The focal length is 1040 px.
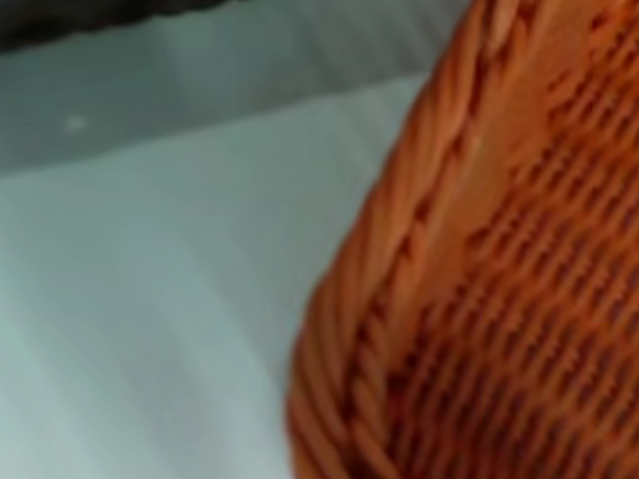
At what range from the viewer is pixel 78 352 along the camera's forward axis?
23.4 cm

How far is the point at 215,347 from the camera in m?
0.245

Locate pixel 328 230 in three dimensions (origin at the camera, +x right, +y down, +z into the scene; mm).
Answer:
(2, -2, 261)

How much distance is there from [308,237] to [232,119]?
3.5cm

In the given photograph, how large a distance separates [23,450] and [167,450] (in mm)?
32

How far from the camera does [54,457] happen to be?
0.228 m

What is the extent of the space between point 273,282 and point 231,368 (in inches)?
0.92

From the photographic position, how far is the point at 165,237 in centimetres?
24.6

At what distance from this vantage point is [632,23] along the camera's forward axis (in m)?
0.294

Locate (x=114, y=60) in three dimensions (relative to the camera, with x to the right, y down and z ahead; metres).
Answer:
(-0.050, -0.044, 0.251)

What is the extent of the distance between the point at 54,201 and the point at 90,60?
0.120ft

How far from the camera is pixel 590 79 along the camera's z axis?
0.936 ft

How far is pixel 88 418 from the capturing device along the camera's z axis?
0.762ft

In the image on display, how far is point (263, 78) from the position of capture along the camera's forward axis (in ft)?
0.863

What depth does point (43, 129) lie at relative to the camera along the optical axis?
0.242 m

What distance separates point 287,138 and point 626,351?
0.101 m

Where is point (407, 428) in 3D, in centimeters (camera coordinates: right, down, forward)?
(2.1, 4.4, 24.8)

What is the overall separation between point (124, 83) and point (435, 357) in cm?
10.1
